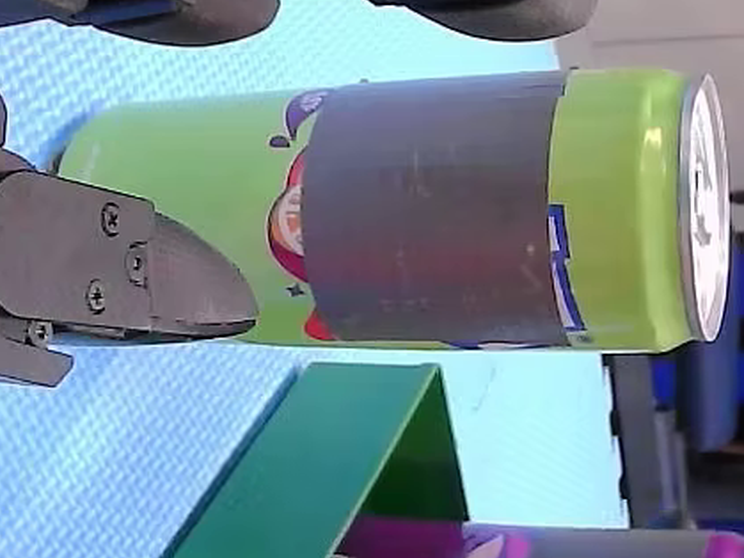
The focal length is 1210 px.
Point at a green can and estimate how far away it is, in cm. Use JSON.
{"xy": [546, 210], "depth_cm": 21.5}
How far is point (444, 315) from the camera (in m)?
0.23
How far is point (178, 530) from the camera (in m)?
0.30
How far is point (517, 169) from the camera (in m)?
0.22
